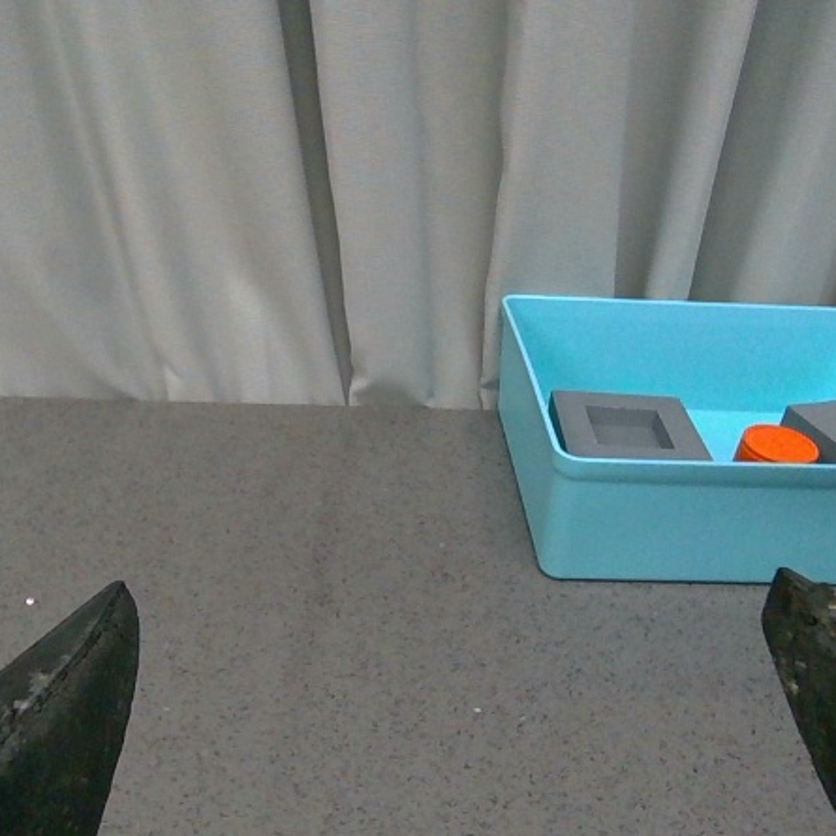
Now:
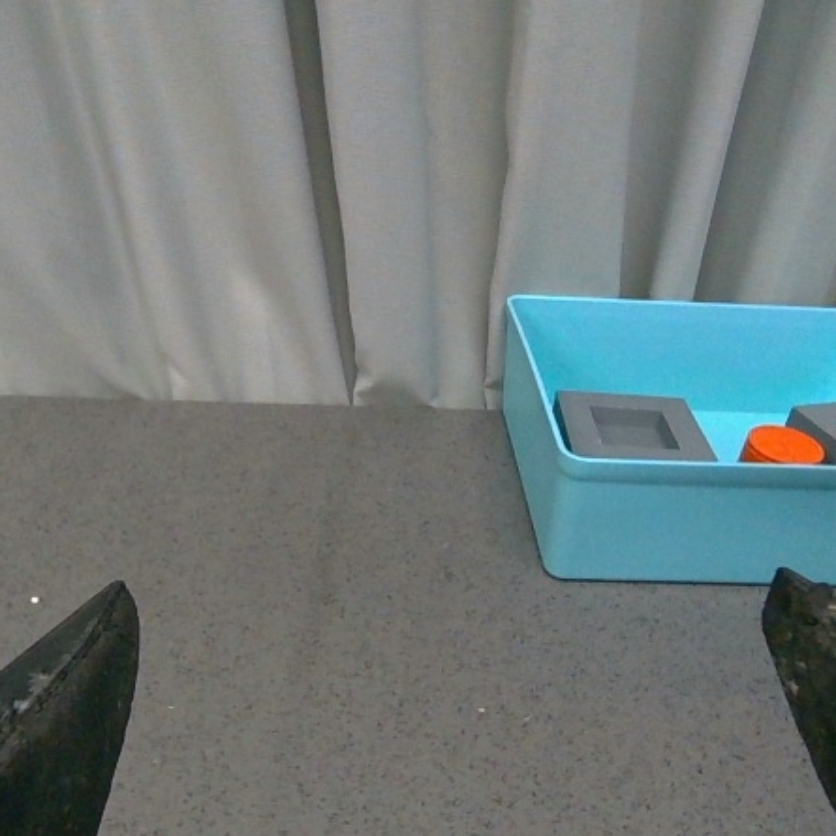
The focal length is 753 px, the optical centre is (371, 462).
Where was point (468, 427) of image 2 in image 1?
[464, 427]
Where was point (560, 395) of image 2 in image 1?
[555, 395]
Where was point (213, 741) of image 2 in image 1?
[208, 742]
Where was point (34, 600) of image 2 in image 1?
[29, 601]
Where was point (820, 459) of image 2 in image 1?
[814, 458]
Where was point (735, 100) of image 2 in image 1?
[729, 100]
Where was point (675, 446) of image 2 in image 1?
[670, 445]
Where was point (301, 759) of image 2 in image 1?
[297, 760]
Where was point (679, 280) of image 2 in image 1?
[674, 280]
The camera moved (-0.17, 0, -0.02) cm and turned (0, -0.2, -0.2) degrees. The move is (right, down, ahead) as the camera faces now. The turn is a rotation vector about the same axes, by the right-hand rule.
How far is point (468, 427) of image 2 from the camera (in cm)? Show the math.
Match in image 1: (464, 427)
Lens distortion: small
Corrected for the turn = (464, 427) rotated by (0, 0.2, 0.2) degrees = (467, 427)
Shift in x = 467 - 468 = -1 px, too small to triangulate
Depth by eye ≈ 65.1 cm
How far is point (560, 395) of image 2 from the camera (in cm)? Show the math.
Match in image 1: (555, 395)
Lens distortion: small
Corrected for the turn = (555, 395) rotated by (0, 0.2, 0.2) degrees = (558, 396)
Shift in x = 558 - 560 = -2 px, too small to triangulate
Depth by eye ≈ 52.7 cm
